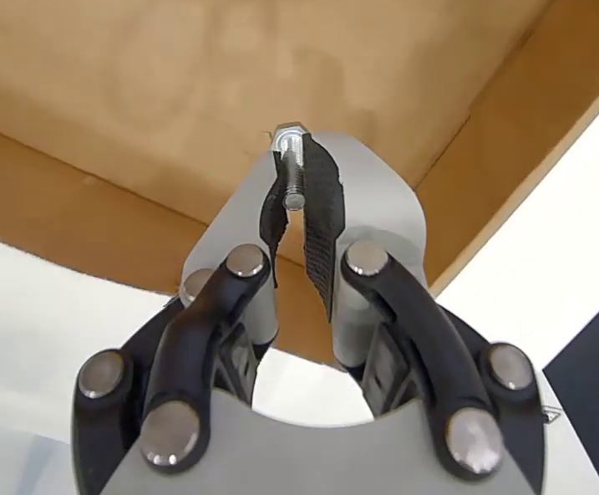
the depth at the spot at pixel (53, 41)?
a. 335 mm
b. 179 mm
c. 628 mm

b.

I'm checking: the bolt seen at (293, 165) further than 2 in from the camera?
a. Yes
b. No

a.

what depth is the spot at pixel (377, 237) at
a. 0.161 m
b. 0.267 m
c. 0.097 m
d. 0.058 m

c.

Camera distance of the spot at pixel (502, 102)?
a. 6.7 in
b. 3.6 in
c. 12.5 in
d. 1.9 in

a.

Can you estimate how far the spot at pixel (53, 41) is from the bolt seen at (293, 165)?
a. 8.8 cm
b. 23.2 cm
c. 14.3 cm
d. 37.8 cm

c.

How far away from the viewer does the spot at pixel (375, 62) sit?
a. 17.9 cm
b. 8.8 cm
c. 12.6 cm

a.

